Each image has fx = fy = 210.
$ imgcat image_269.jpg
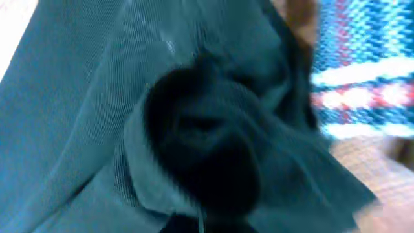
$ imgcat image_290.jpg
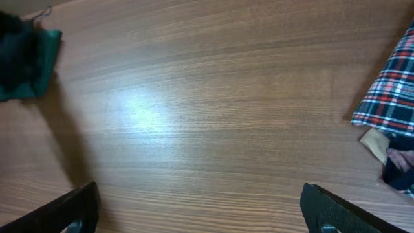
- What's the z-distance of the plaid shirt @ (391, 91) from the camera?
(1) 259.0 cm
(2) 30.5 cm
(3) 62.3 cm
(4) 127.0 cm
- 2
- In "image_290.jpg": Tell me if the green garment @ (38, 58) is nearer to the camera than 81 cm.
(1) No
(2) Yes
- 2
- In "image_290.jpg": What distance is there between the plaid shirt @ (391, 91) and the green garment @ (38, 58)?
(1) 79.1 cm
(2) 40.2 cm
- 1
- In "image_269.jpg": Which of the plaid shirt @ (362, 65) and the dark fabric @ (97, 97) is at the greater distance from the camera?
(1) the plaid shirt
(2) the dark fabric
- 2
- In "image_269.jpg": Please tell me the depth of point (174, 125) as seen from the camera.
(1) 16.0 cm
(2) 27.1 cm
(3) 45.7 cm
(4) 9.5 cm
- 4
